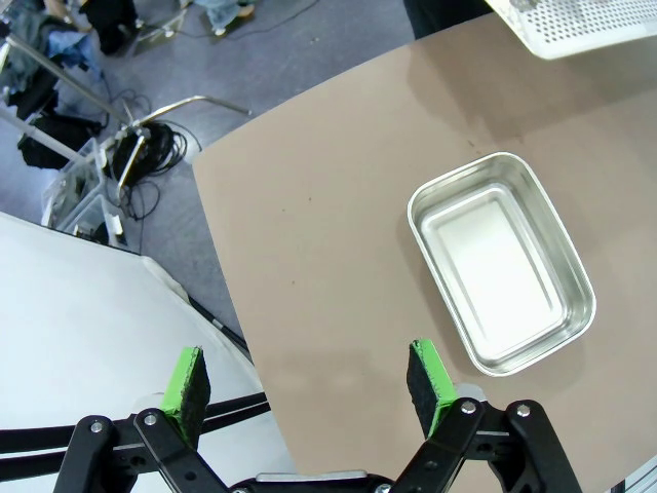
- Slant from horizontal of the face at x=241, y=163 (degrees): 0
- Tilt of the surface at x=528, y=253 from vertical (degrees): 88
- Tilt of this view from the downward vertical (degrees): 20
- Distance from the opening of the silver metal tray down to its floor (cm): 4.8
